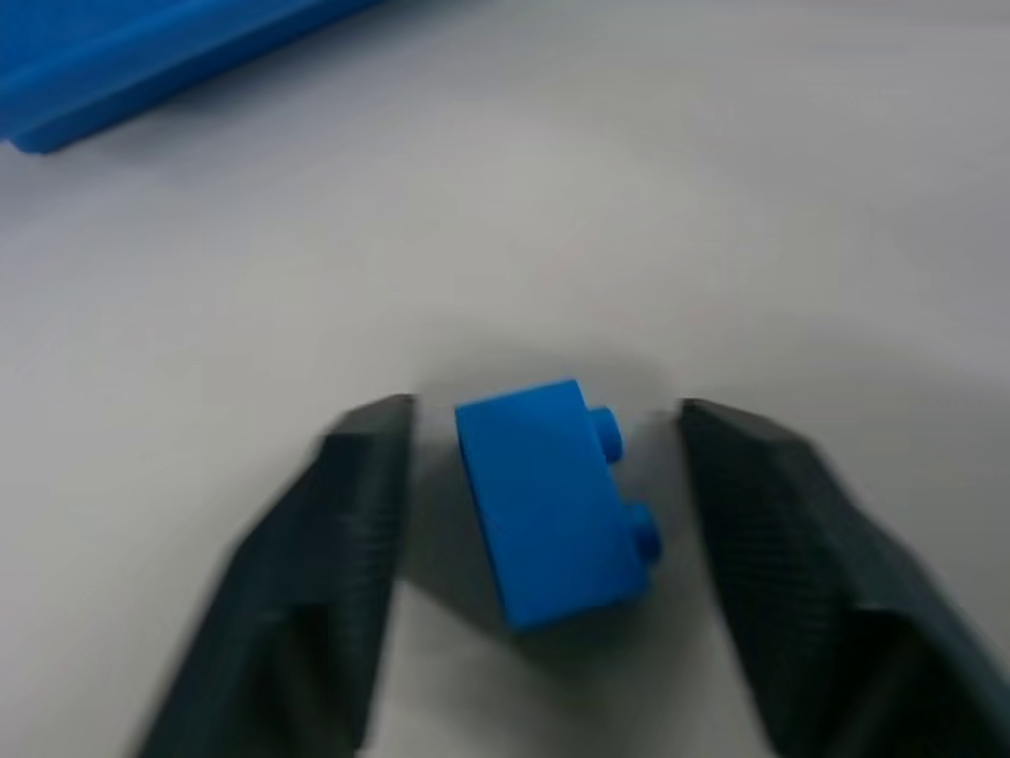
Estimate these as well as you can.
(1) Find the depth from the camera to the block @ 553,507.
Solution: 8.6 centimetres
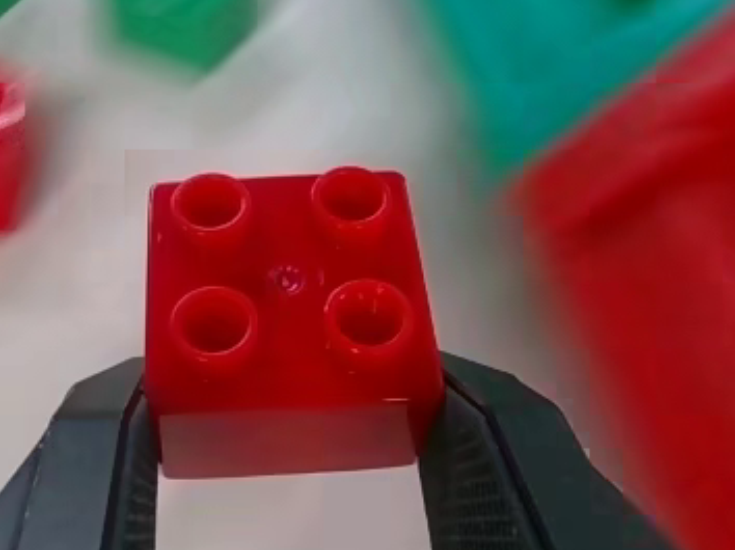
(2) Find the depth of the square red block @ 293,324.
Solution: 8.9 centimetres
